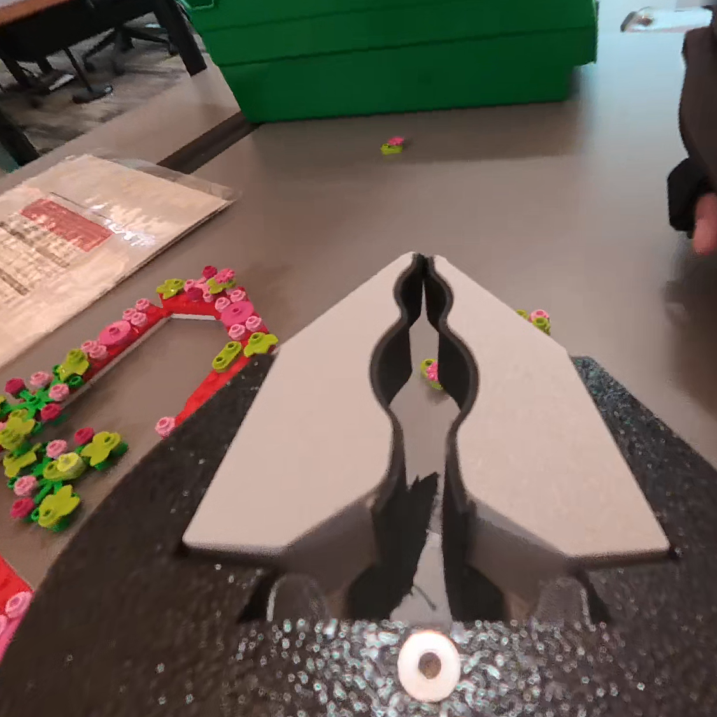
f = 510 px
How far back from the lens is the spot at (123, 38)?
385.4 centimeters

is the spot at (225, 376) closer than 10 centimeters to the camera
nope

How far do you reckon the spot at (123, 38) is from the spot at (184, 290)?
459.4 centimeters

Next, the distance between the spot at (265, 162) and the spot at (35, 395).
22.3 centimeters

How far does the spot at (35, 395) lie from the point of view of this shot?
25.5 centimeters

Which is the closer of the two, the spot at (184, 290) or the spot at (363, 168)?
the spot at (184, 290)

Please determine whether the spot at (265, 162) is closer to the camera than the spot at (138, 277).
nope

